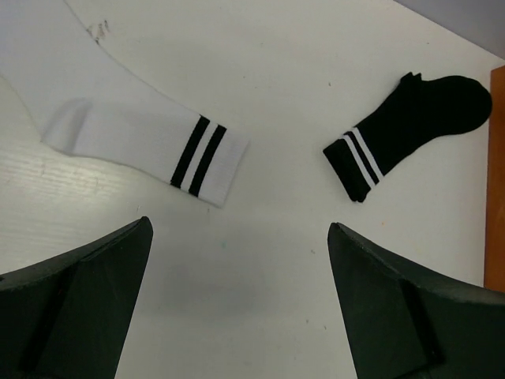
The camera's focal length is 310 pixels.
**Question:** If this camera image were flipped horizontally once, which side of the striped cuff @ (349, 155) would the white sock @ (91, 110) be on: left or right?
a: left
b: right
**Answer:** b

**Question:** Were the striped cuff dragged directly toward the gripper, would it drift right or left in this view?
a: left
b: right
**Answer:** a

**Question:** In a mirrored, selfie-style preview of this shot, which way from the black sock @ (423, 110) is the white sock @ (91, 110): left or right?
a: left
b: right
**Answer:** b

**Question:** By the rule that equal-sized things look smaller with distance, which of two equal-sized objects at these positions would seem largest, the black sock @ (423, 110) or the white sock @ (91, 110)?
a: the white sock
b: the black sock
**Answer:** a

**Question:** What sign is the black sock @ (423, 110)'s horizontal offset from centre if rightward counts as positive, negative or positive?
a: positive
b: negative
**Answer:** a

